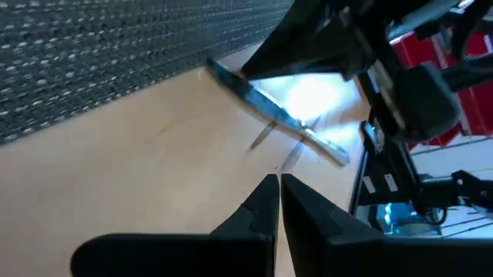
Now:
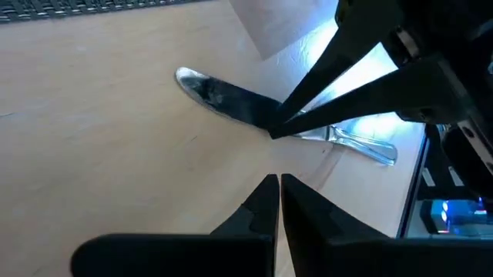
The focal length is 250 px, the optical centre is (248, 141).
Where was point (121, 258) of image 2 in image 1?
on the gripper
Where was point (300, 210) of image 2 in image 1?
on the gripper
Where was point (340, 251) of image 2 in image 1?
on the gripper
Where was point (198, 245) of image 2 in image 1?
on the gripper
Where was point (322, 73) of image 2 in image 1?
moved
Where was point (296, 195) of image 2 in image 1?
on the gripper
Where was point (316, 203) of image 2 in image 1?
on the gripper
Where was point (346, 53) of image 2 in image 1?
moved
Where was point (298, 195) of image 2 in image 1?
on the gripper
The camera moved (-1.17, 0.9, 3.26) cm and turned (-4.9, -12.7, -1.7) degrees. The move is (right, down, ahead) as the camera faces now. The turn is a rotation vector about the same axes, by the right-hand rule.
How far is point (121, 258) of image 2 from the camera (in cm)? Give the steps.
Match in image 1: it moves with the camera, so can't triangulate
Estimated depth ≈ 3.5 cm
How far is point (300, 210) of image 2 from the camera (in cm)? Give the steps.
Match in image 1: it moves with the camera, so can't triangulate
Estimated depth ≈ 6.9 cm
